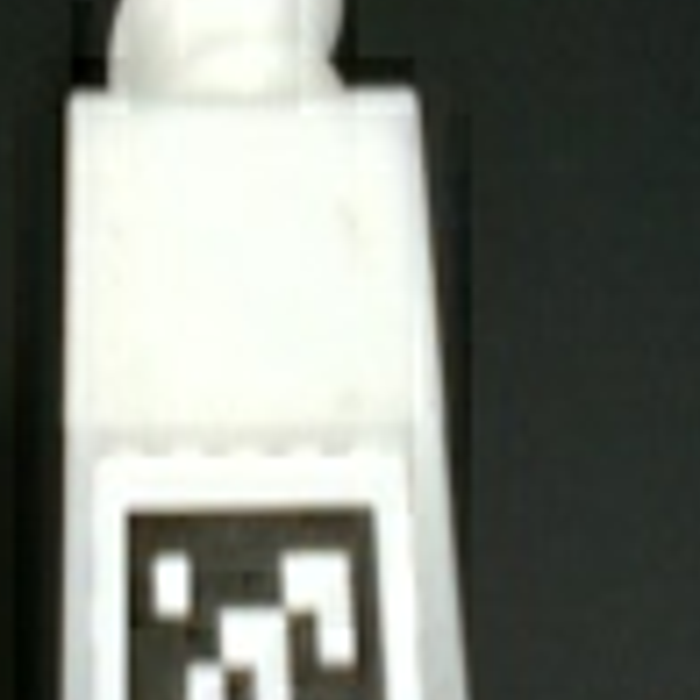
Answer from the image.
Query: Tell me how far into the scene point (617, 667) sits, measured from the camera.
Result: 0.121 meters
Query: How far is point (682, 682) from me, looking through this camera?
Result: 0.122 meters
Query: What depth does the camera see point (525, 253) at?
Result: 0.134 meters
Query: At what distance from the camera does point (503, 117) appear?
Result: 0.139 meters
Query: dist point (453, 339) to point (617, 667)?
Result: 0.026 meters
